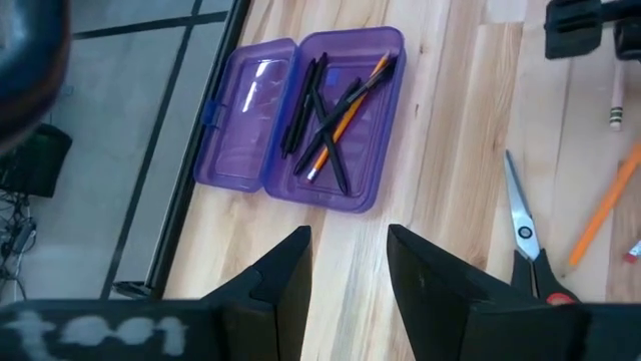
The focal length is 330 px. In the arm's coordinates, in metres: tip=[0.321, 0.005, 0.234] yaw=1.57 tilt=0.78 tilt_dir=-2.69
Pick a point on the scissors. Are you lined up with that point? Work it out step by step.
Scissors: pixel (531, 270)
Spot straight below the gripper: (431, 277)
Gap right in the picture ≈ 0.086 m
Gap up in the picture ≈ 0.003 m
Picture right, in the arm's axes = (cos(yaw), sin(yaw)) = (cos(1.57), sin(1.57)) = (0.001, 1.000)
Picture up, in the arm's axes = (-sin(yaw), cos(yaw)) = (-1.000, 0.001)
Move = gap right · picture right + gap up · picture up = 0.086 · (0.001, 1.000) + 0.003 · (-1.000, 0.001) = (-0.003, 0.086) m
Goal = tip + move = (0.321, 0.005) + (-0.003, 0.086) = (0.318, 0.091) m
Distance to move = √((-0.003)² + 0.086²) = 0.086 m
Lined up (within 0.02 m)? 0.086 ≥ 0.02, so no
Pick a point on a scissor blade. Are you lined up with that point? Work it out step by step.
Scissor blade: pixel (522, 216)
Spot straight below the gripper: (431, 277)
Gap right in the picture ≈ 0.087 m
Gap up in the picture ≈ 0.051 m
Picture right, in the arm's axes = (cos(yaw), sin(yaw)) = (cos(1.57), sin(1.57)) = (0.001, 1.000)
Picture up, in the arm's axes = (-sin(yaw), cos(yaw)) = (-1.000, 0.001)
Move = gap right · picture right + gap up · picture up = 0.087 · (0.001, 1.000) + 0.051 · (-1.000, 0.001) = (-0.051, 0.087) m
Goal = tip + move = (0.321, 0.005) + (-0.051, 0.087) = (0.270, 0.092) m
Distance to move = √((-0.051)² + 0.087²) = 0.101 m
Lined up (within 0.02 m)? 0.101 ≥ 0.02, so no
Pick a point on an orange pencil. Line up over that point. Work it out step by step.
Orange pencil: pixel (348, 116)
Spot straight below the gripper: (431, 277)
Gap right in the picture ≈ -0.074 m
Gap up in the picture ≈ 0.187 m
Picture right, in the arm's axes = (cos(yaw), sin(yaw)) = (cos(1.57), sin(1.57)) = (0.001, 1.000)
Picture up, in the arm's axes = (-sin(yaw), cos(yaw)) = (-1.000, 0.001)
Move = gap right · picture right + gap up · picture up = -0.074 · (0.001, 1.000) + 0.187 · (-1.000, 0.001) = (-0.187, -0.074) m
Goal = tip + move = (0.321, 0.005) + (-0.187, -0.074) = (0.134, -0.069) m
Distance to move = √((-0.187)² + (-0.074)²) = 0.201 m
Lined up before the move (within 0.02 m)? 0.201 ≥ 0.02, so no
